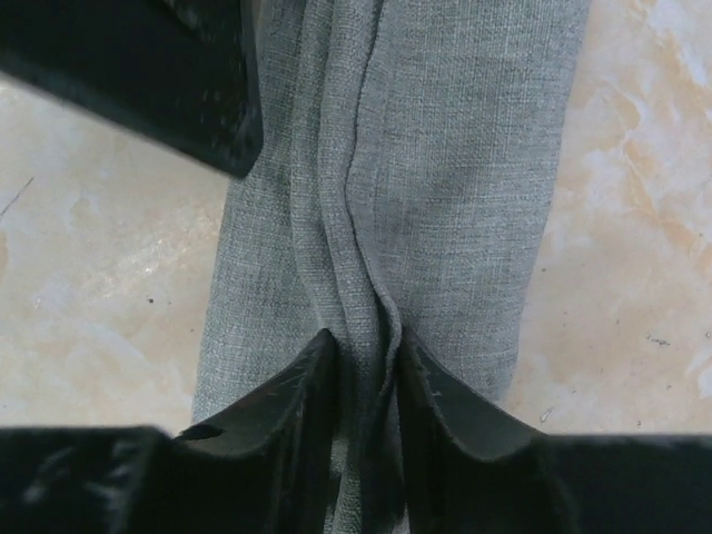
Could you check which is nearer to the camera, the grey-green napkin at (442, 167) or point (665, 286)?
The grey-green napkin at (442, 167).
Check whether the distance from the camera to point (85, 206) is below 0.2 m. True or false?
True.
I'd like the distance from the camera to point (221, 316).
About 0.15 m.
